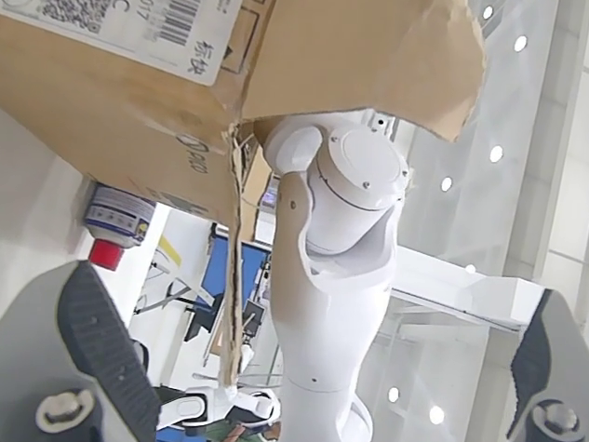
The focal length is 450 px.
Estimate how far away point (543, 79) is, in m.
5.798
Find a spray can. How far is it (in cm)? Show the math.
Location: (115, 217)
Edges: (84, 218), (142, 240)
Size in pixels = sqrt((142 - 84)^2 + (240 - 218)^2) = 62 px
True size ≈ 6.4 cm
Depth = focal length * true size / size in pixels = 450 * 6.4 / 62 = 46.5 cm
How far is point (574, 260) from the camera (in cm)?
554.1
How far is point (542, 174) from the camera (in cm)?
591.0
